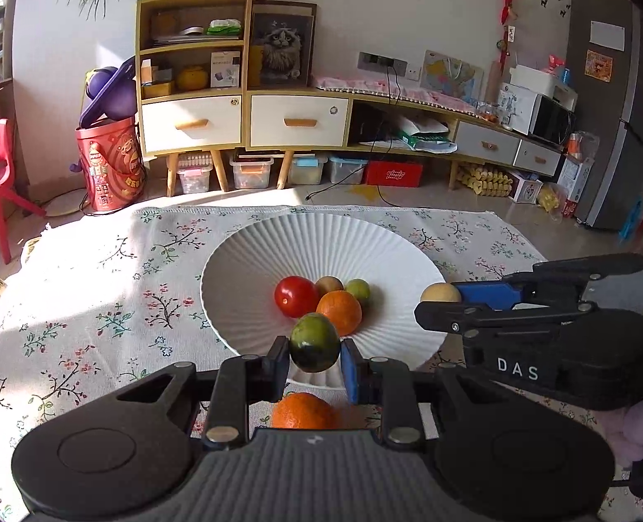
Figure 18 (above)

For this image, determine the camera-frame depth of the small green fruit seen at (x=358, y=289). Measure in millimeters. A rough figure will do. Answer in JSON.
{"value_mm": 262}

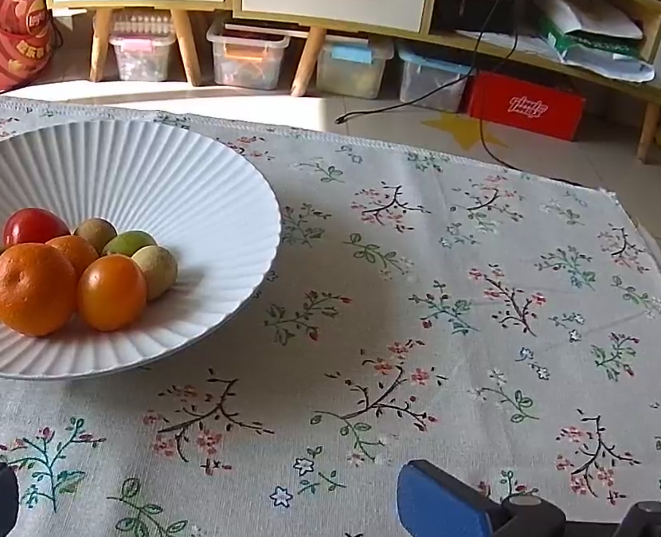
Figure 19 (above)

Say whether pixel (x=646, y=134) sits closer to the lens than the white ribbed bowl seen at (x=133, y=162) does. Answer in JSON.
{"value": false}

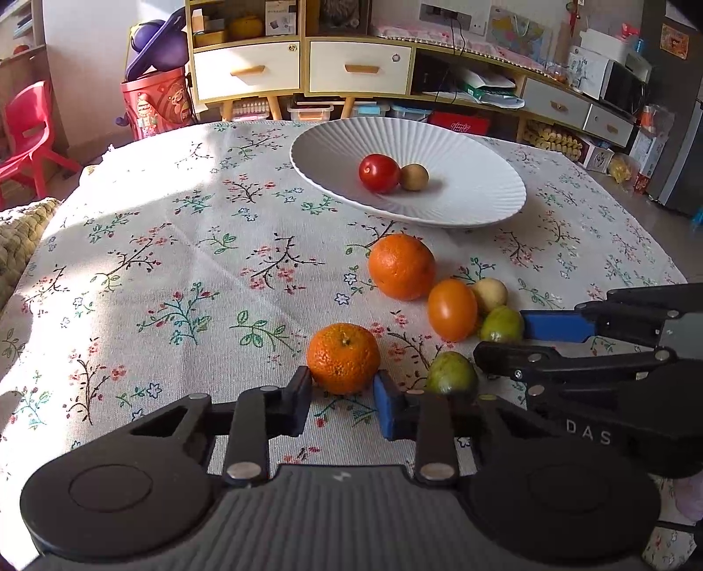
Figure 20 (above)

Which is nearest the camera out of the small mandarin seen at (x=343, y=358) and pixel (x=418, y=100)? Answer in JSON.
{"value": "small mandarin seen at (x=343, y=358)"}

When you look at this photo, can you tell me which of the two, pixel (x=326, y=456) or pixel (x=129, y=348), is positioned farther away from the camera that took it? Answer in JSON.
{"value": "pixel (x=129, y=348)"}

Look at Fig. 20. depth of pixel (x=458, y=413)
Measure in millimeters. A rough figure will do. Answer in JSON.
{"value_mm": 91}

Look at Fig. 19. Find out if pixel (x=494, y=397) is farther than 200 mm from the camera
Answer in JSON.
{"value": true}

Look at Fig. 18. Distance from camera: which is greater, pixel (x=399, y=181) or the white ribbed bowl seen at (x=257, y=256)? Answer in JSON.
{"value": "pixel (x=399, y=181)"}

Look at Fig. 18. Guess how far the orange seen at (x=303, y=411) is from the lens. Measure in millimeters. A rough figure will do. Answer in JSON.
{"value_mm": 163}

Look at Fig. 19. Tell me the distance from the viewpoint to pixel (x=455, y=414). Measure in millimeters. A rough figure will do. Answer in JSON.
{"value_mm": 284}

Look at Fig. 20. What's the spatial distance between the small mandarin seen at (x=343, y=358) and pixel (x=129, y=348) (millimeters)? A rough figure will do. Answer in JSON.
{"value_mm": 132}

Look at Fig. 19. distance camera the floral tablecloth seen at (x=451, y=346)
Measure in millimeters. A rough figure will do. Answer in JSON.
{"value_mm": 319}

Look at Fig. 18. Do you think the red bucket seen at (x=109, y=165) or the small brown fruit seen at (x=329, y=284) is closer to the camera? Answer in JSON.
{"value": "small brown fruit"}

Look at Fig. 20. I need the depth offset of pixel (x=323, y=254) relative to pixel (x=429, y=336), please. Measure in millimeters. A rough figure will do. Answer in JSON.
{"value_mm": 38}

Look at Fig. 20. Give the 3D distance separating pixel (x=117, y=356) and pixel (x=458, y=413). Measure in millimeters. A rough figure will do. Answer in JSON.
{"value_mm": 187}

